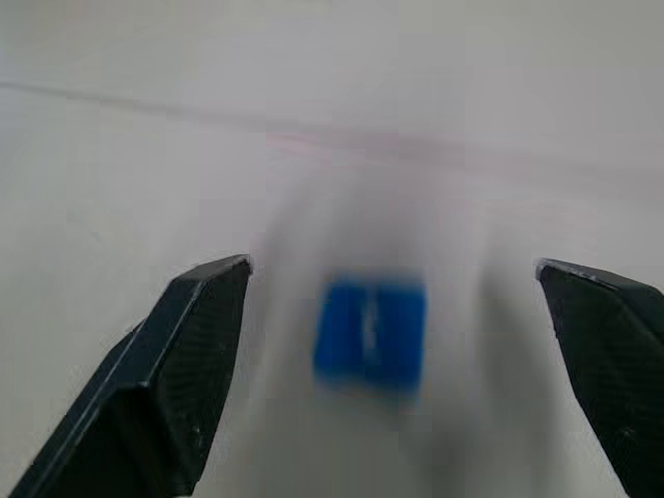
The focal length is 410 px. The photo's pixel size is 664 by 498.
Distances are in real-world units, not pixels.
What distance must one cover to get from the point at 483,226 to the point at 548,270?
0.122ft

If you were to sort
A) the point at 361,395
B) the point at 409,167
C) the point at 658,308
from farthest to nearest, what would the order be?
the point at 409,167 → the point at 361,395 → the point at 658,308

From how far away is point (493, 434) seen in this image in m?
0.096

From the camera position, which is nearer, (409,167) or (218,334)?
(218,334)

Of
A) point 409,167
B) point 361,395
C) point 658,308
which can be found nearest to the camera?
point 658,308

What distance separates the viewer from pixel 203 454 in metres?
0.071

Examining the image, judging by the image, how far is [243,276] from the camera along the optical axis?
9.4 centimetres

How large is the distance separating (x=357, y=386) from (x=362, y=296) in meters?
0.026

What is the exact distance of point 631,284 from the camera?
71mm

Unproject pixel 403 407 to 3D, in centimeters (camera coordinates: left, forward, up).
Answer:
(-1.9, 10.2, -4.0)

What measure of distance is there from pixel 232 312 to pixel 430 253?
0.066 meters

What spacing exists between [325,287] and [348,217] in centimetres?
2.9

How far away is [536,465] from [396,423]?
1.24 inches

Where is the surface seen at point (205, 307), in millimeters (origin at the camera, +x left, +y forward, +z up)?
(22, 73, -11)

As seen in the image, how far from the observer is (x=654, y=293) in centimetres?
6.9

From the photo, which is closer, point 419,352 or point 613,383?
point 613,383

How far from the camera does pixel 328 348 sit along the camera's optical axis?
110mm

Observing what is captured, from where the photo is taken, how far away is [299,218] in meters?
0.143

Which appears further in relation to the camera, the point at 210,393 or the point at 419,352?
the point at 419,352

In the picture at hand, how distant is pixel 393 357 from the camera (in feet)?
0.355

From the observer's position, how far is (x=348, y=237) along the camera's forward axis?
0.444 ft

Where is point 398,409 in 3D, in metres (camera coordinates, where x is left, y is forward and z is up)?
(-0.018, 0.102, -0.040)
